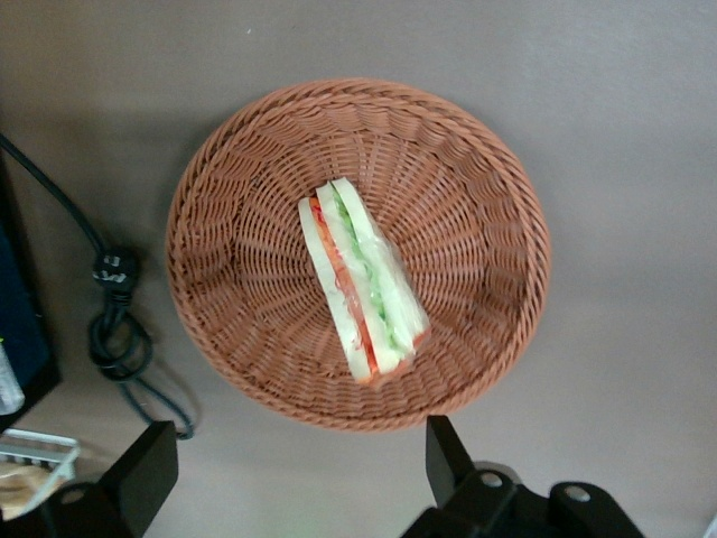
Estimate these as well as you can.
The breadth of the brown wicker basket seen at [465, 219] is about 28.5 centimetres.
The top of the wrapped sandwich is 13.3 centimetres above the table.
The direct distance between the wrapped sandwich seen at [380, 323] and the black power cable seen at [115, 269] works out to 24.6 centimetres.
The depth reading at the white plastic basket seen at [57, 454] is 48.5 centimetres.
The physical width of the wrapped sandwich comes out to 5.7 centimetres.
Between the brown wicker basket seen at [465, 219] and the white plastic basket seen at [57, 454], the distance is 51.0 centimetres.
